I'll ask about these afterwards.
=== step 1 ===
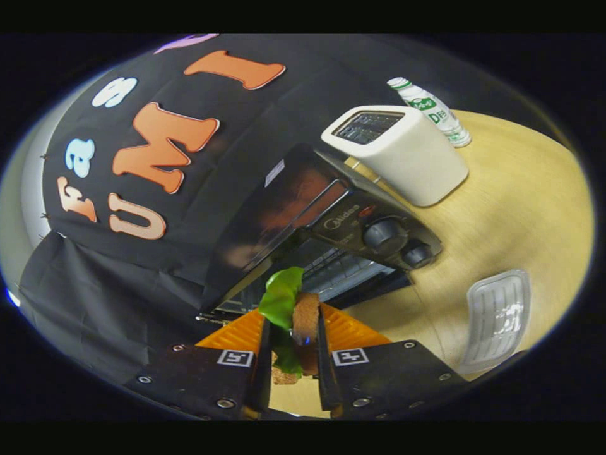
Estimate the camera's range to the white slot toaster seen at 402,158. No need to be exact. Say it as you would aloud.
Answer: Twenty-one centimetres.
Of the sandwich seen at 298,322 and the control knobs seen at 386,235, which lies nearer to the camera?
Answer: The sandwich.
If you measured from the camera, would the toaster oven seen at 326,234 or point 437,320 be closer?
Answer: The toaster oven seen at 326,234.
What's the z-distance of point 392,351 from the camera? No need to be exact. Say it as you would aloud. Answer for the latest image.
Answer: Six centimetres.
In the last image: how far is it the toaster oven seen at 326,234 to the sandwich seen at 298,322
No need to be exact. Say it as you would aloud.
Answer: Eight centimetres.
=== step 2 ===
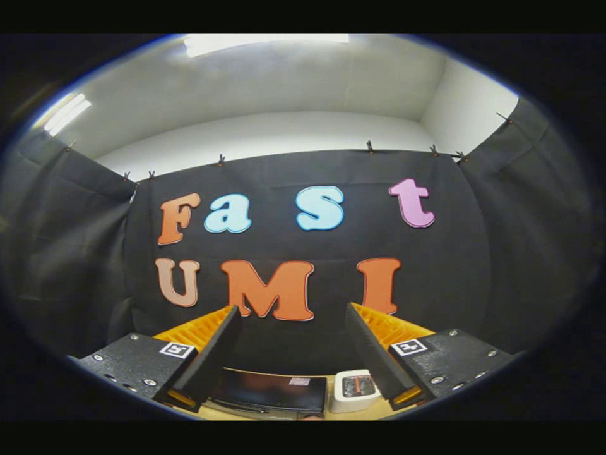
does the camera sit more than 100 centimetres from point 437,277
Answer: No.
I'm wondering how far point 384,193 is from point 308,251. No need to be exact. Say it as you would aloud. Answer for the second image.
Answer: Forty-three centimetres.
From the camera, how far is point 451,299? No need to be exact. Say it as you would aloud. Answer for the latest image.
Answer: Sixty-six centimetres.
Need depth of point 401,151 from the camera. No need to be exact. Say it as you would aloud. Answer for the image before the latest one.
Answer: Twenty centimetres.
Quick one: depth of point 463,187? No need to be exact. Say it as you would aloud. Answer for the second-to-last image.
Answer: Twenty-two centimetres.
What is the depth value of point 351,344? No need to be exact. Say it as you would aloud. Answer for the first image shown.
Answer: Eight centimetres.
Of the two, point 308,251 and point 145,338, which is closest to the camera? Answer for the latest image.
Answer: Point 145,338.
